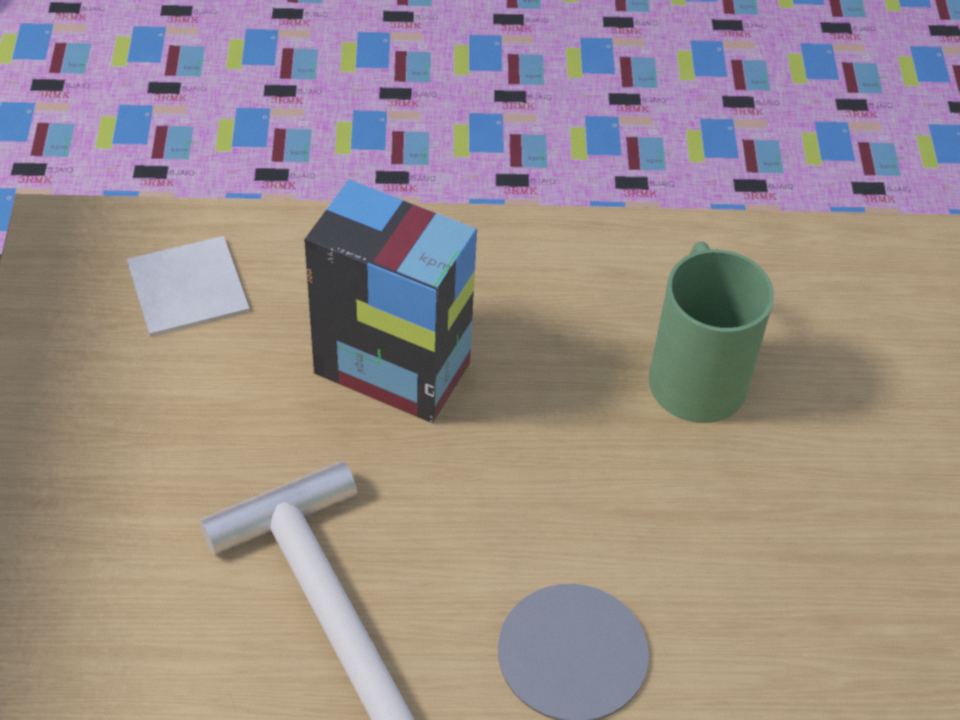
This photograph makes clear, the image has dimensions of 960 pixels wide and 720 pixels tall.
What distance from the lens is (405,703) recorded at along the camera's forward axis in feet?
3.522

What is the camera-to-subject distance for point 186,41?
2591mm

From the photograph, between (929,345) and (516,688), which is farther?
(929,345)

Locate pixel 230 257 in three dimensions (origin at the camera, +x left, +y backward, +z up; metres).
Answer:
(0.200, -1.316, 0.082)

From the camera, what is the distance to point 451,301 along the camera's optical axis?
45.33 inches

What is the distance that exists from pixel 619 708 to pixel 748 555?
0.515 feet

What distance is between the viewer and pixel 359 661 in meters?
1.083

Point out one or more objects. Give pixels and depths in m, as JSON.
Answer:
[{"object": "tile", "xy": [187, 286], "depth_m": 1.296}, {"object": "mug", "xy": [705, 355], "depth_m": 1.176}]

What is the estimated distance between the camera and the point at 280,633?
44.15 inches

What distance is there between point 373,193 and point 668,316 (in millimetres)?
229

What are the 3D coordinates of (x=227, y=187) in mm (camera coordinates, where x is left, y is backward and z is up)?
(371, -2405, 253)

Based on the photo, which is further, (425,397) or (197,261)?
(197,261)

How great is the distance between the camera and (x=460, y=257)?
3.709 ft

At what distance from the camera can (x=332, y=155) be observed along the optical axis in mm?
2452

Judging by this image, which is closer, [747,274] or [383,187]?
[747,274]

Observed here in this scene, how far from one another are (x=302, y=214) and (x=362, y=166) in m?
1.100

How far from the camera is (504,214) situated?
4.470 feet

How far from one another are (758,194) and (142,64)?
97.2 cm
